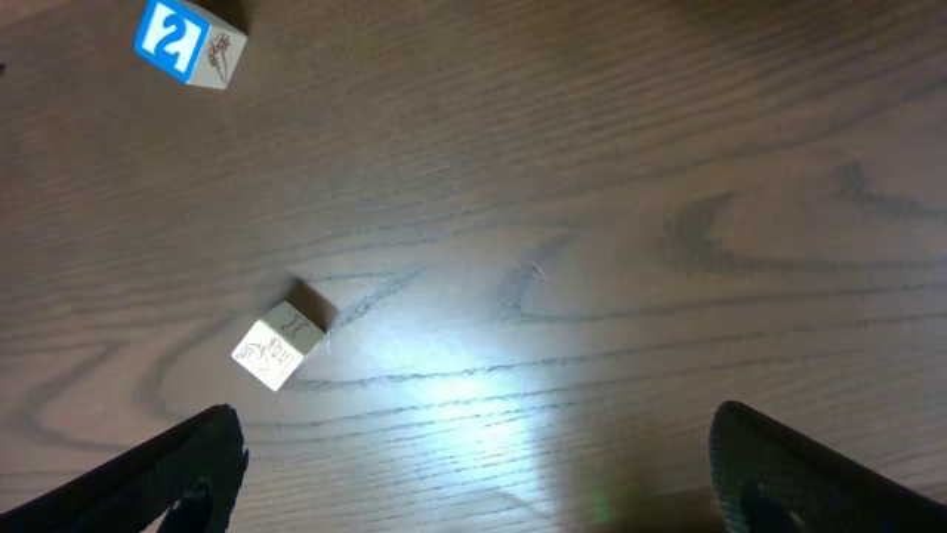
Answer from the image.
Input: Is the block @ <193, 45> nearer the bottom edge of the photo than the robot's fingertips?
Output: No.
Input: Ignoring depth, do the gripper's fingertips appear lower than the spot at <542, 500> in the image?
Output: No.
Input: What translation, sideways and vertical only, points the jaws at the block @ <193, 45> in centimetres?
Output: Translate 12.4 cm left and 7.2 cm up.
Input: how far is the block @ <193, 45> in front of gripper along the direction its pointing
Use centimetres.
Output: 16.1 cm along the approach axis.
